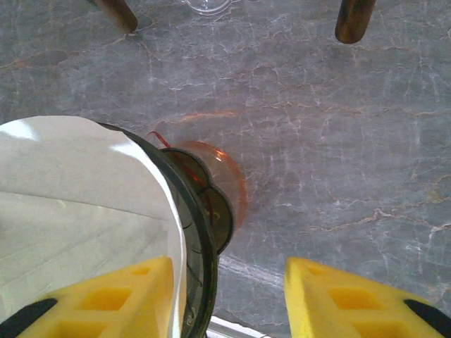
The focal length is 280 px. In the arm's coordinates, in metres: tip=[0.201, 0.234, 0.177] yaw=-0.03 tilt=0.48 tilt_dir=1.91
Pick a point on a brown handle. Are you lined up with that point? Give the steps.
Brown handle: pixel (354, 14)
Going straight down, the gripper lands at: (261, 203)
Error right in the picture ~ 0.067 m
Error up in the picture ~ 0.140 m
Picture right, in the arm's axes = (cos(yaw), sin(yaw)) = (cos(-0.03), sin(-0.03)) = (1.000, -0.030)
Picture up, in the arm's axes = (-sin(yaw), cos(yaw)) = (0.030, 1.000)
Move = error right * picture right + error up * picture up = 0.067 * (1.000, -0.030) + 0.140 * (0.030, 1.000) = (0.071, 0.138) m
New position = tip + move = (0.201, 0.234) + (0.071, 0.138) = (0.272, 0.372) m
Length of the move = sqrt(0.071**2 + 0.138**2) = 0.155 m
Lined up (within 0.02 m)? 0.155 >= 0.02, so no
